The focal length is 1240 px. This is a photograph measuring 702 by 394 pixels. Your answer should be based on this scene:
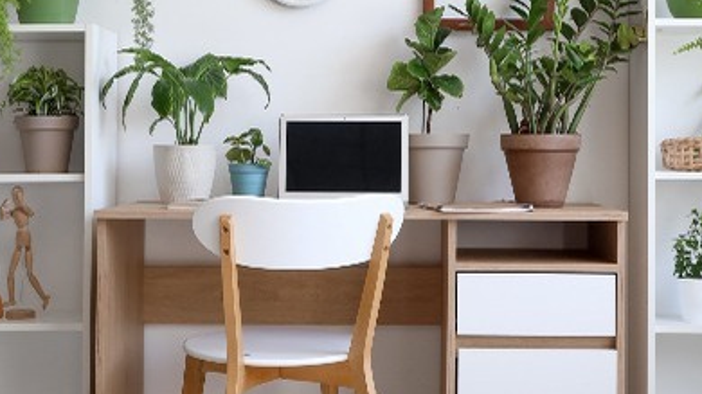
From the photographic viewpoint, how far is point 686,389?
11.5 ft

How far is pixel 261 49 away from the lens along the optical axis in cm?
350

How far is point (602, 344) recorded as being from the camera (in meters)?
3.03

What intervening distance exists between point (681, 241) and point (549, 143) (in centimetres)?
49

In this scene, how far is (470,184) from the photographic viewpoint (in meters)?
3.50

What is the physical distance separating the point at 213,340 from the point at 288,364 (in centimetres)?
29

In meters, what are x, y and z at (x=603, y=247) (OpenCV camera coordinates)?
(0.65, 0.13, 3.19)

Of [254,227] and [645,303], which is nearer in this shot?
[254,227]

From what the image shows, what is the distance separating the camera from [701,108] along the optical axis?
3501 millimetres

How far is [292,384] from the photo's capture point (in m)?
3.54

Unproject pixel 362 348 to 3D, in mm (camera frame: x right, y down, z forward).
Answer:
(26, 340, 2808)

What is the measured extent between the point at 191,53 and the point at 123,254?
64 cm

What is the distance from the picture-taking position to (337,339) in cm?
298

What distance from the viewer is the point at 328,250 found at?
268cm

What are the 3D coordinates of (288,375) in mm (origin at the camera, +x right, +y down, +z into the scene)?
(-141, 403, 2822)

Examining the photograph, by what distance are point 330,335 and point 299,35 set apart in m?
0.92

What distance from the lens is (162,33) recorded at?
138 inches

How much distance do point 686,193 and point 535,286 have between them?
73 centimetres

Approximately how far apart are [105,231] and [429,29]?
999mm

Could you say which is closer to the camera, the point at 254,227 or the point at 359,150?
the point at 254,227
